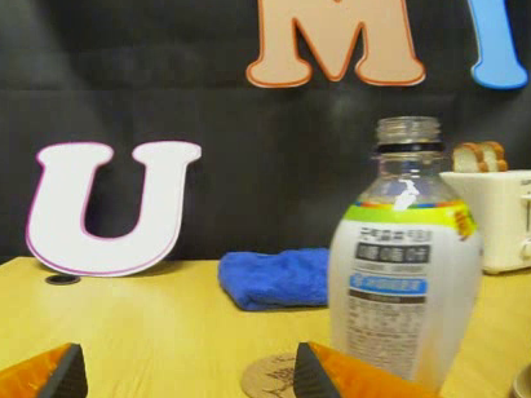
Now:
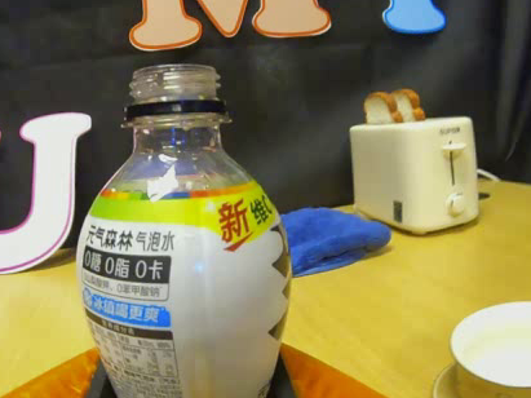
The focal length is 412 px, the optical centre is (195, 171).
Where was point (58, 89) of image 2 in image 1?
[174, 113]
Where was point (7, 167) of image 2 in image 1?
[115, 184]
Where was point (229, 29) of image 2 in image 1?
[335, 73]
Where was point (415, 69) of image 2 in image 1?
[498, 121]
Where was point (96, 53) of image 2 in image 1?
[212, 83]
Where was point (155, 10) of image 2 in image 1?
[271, 51]
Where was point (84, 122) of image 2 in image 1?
[195, 151]
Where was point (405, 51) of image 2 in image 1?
[490, 104]
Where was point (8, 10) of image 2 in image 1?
[132, 34]
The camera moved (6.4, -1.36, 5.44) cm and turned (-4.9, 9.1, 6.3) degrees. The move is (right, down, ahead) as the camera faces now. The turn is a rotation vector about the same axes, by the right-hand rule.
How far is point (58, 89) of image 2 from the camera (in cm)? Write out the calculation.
Same point in image 1: (174, 113)
Lens distortion: too large to triangulate
Depth ≈ 66.7 cm
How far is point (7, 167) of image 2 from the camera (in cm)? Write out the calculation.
Same point in image 1: (115, 184)
Lens distortion: too large to triangulate
Depth ≈ 66.1 cm
